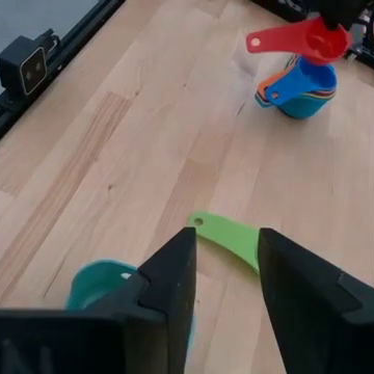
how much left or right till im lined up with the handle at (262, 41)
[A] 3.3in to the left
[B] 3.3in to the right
[B] 3.3in to the right
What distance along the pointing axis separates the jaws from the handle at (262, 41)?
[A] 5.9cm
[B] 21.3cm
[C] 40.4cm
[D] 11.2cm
[C] 40.4cm
